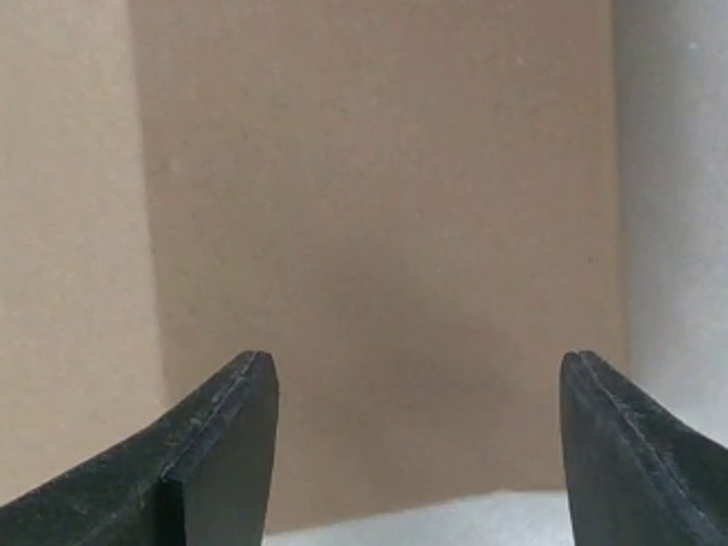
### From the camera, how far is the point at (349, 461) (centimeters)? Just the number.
19.2

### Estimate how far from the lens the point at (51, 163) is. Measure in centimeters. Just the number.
18.4

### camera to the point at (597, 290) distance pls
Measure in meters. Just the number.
0.202

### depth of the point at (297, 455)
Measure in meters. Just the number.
0.188

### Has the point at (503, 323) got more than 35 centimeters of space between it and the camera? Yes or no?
no

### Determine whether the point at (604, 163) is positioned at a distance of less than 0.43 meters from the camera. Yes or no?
yes

